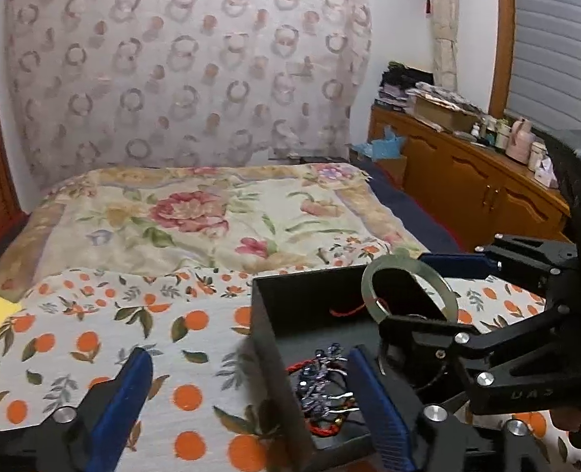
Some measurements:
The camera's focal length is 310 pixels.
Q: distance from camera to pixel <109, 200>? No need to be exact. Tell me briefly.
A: In camera coordinates, pixel <109, 200> has a depth of 38 inches.
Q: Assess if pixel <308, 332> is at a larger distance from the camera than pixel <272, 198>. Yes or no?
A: No
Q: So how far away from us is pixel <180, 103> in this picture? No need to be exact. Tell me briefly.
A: Pixel <180, 103> is at a depth of 67 inches.
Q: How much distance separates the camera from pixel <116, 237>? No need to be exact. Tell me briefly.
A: The camera sees pixel <116, 237> at a depth of 32 inches.
